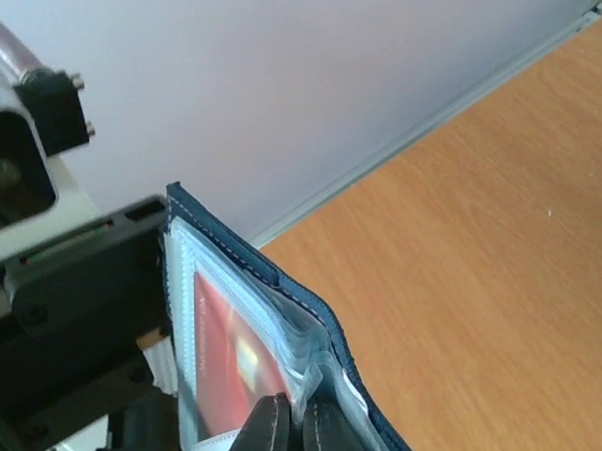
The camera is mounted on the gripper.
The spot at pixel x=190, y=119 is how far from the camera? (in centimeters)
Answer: around 60.8cm
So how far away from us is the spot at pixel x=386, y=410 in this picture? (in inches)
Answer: around 19.0in
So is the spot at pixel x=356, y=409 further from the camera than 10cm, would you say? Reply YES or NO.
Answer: NO
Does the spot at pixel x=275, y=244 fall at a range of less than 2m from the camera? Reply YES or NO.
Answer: YES
